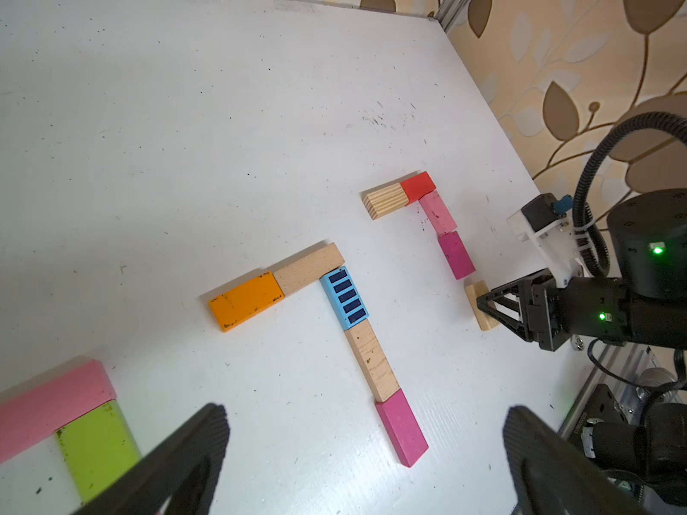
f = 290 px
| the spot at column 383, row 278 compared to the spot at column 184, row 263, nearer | the spot at column 184, row 263 |
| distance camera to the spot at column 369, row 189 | 0.38 m |
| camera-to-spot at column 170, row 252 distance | 0.27 m |
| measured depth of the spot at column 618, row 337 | 0.25 m |
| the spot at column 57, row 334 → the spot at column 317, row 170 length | 0.26 m |
